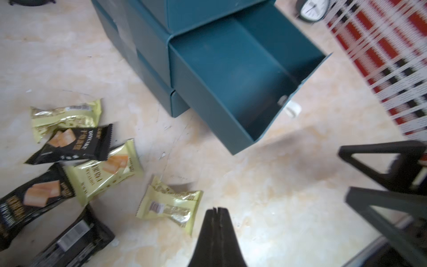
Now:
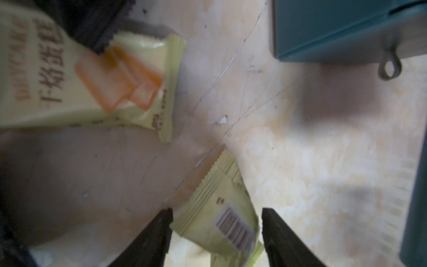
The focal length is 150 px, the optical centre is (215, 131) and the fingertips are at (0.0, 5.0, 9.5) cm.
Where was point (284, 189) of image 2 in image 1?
[218, 165]
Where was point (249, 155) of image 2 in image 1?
[185, 161]
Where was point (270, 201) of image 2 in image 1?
[212, 175]
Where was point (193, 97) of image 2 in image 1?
[145, 154]
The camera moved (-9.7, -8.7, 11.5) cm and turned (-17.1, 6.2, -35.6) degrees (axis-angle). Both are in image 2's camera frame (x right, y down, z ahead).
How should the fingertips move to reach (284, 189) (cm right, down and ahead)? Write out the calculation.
Match in image 1: (218, 165)
Lens distortion: small
Without the rotation = (218, 165) rotated by (17.1, -6.2, 35.6) degrees = (196, 113)
Disparity in x = 196 − 284 = -88 px
Pixels from centre = 196 − 215 = -19 px
Depth = (focal length × move right − pixels from centre × move ahead) / disparity = (150 × (-9.7) − (-19) × 11.5) / (-88) = (-1455 − (-218.5)) / (-88) = -1236.5 / (-88) = 14.1 cm
Right of the camera ≈ 6.4 cm
Down from the camera ≈ 5.1 cm
From the fingertips = (right, down, depth) − fingertips = (6.4, 5.1, 14.1) − (0.0, 5.0, 9.5) = (6.4, 0.1, 4.6) cm
Between the fingers? no
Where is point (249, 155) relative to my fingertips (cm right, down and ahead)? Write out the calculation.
Match in image 1: (185, 161)
Lens distortion: small
Without the rotation = (185, 161) rotated by (17.1, -6.2, 35.6) degrees = (170, 90)
Disparity in x = 170 − 249 = -79 px
Pixels from centre = 170 − 215 = -45 px
Depth = (focal length × move right − pixels from centre × move ahead) / disparity = (150 × (-9.7) − (-45) × 11.5) / (-79) = (-1455 − (-517.5)) / (-79) = -937.5 / (-79) = 11.9 cm
Right of the camera = (x − centre x) × depth / focal length = (249 − 215) × 11.9 / 150 = 2.7 cm
Down from the camera = (y − centre y) × depth / focal length = (155 − 131) × 11.9 / 150 = 1.9 cm
From the fingertips = (right, down, depth) − fingertips = (2.7, 1.9, 11.9) − (0.0, 5.0, 9.5) = (2.7, -3.1, 2.4) cm
Between the fingers? no
